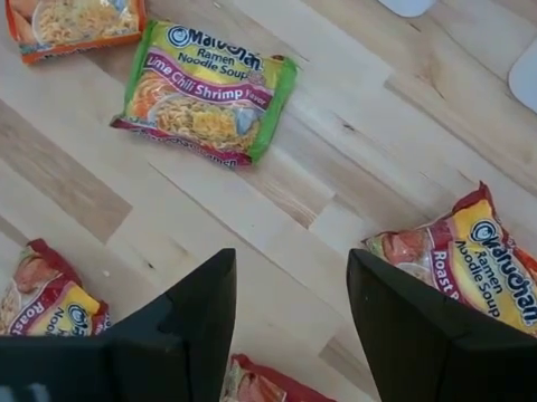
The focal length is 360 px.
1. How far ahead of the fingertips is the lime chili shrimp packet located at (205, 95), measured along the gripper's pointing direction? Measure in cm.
Something like 24.3 centimetres.
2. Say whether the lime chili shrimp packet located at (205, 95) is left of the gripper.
yes
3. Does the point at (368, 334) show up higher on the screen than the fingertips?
No.
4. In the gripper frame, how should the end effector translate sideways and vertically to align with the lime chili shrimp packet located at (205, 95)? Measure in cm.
It's 5.9 centimetres to the left and 3.3 centimetres up.
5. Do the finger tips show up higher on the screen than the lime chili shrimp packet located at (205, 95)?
No.
